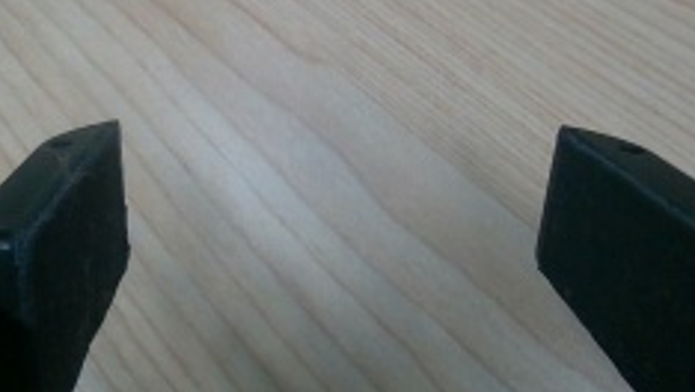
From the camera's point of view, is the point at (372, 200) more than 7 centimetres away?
Yes.

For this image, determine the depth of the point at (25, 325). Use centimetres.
6.5 centimetres.

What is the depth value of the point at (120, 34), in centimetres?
15.8 centimetres.

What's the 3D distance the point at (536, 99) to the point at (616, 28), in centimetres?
3.4 centimetres.

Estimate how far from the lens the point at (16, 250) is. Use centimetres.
6.3 centimetres.

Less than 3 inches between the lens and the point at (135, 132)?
No.

